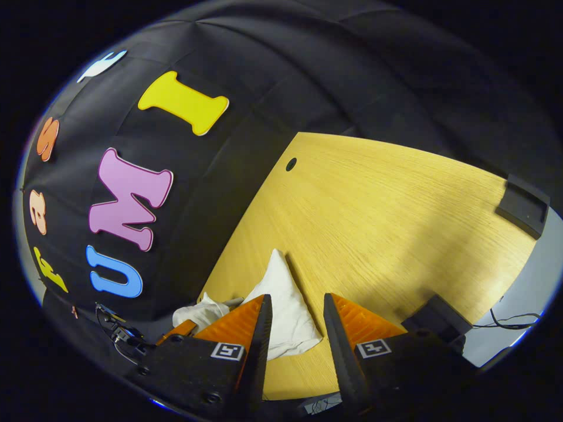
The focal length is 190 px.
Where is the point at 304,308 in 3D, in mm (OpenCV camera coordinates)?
(35, 183, 272)

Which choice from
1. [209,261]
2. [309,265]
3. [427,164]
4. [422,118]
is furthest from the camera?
[209,261]

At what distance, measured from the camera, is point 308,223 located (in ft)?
1.309

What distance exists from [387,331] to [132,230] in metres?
0.755

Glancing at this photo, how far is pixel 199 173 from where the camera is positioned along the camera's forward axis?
22.92 inches

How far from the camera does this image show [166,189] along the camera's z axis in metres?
0.541

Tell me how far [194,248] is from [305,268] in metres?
0.532

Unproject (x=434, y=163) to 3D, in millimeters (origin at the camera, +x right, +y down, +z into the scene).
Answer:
(219, -80, 197)

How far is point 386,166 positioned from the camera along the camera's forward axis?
28.0cm

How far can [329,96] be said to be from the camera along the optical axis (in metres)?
0.573

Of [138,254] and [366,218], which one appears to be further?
[138,254]

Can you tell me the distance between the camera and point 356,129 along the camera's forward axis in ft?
2.172

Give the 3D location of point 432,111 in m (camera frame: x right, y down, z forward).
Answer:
(0.535, -0.421, 0.418)

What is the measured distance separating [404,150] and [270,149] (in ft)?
1.656

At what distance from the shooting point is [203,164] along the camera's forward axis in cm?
57.7

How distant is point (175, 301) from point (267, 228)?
69.7 cm

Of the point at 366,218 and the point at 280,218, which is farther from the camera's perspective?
the point at 280,218

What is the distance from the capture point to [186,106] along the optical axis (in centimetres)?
45.6

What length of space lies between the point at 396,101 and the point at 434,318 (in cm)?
72.4

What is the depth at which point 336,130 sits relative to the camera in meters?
0.692

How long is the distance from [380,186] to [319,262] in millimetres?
183

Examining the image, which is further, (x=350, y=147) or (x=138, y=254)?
(x=138, y=254)

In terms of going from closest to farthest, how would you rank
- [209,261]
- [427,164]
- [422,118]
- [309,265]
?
[427,164]
[309,265]
[422,118]
[209,261]
